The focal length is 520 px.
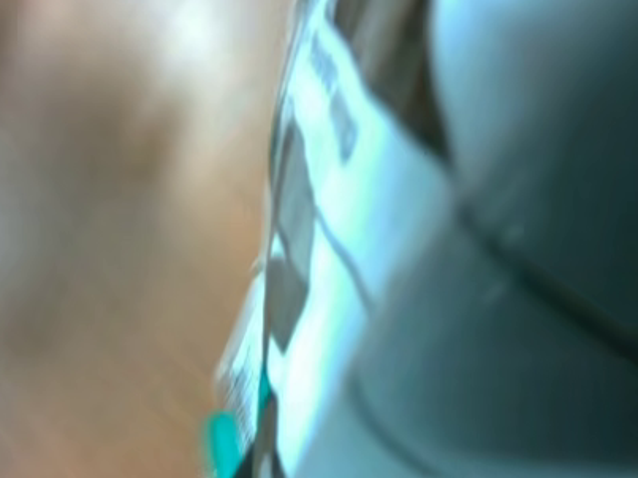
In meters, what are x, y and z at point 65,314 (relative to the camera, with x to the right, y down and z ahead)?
(-0.147, 0.044, 0.297)

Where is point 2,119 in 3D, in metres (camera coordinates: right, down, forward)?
(-0.192, -0.073, 0.308)

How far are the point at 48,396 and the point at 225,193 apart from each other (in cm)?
15.5

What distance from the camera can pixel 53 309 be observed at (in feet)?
0.975

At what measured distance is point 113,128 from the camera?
0.306 meters

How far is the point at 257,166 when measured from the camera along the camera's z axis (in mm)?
302

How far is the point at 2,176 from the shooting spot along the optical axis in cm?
30.5

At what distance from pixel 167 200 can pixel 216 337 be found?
8.5 centimetres

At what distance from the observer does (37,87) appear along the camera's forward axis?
1.016ft

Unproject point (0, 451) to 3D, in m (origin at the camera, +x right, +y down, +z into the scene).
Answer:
(-0.182, 0.122, 0.291)

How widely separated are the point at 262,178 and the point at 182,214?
0.051 meters

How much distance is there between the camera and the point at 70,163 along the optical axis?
1.000ft

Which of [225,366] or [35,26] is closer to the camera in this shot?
[225,366]

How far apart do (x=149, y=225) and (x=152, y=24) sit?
124mm

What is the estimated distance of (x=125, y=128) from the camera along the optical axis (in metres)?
0.306

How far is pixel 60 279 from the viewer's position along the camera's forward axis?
0.299 meters

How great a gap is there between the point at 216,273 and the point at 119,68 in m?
0.138

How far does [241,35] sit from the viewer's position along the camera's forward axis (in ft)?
1.018
